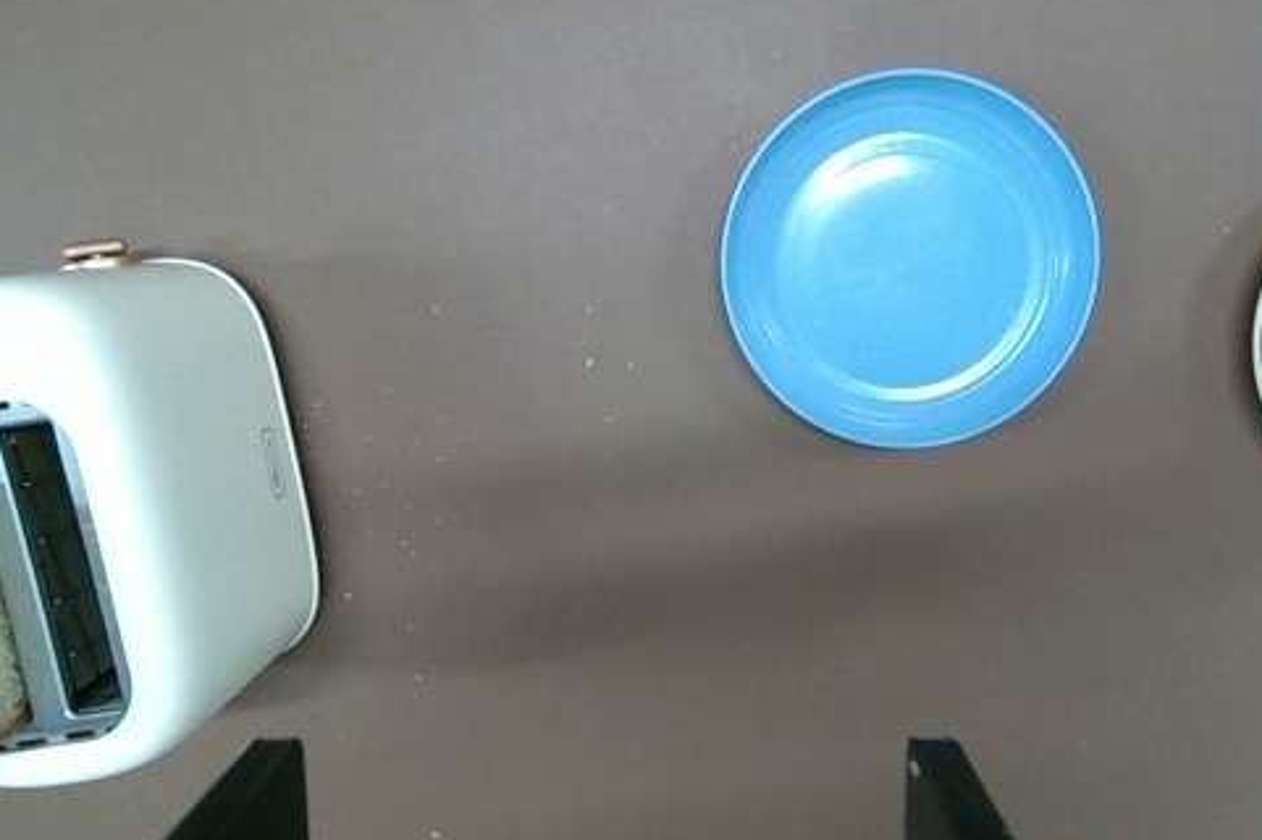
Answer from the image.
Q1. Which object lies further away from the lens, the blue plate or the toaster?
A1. The blue plate

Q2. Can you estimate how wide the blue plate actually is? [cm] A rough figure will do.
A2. Roughly 20 centimeters

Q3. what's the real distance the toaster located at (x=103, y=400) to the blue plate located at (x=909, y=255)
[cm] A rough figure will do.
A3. Roughly 39 centimeters

